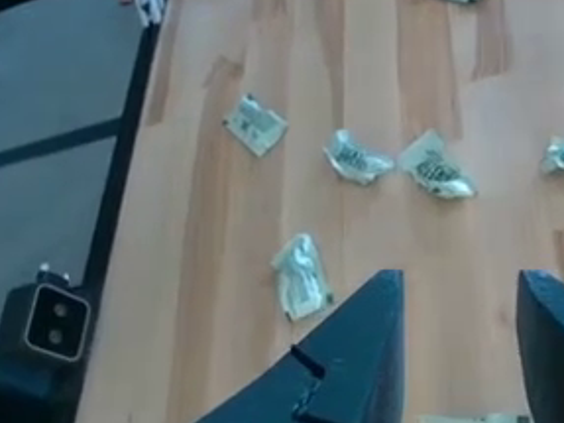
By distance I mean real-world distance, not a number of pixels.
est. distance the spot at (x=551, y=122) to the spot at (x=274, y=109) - 21cm.
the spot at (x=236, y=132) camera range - 51cm.
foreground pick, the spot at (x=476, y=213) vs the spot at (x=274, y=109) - The spot at (x=476, y=213).
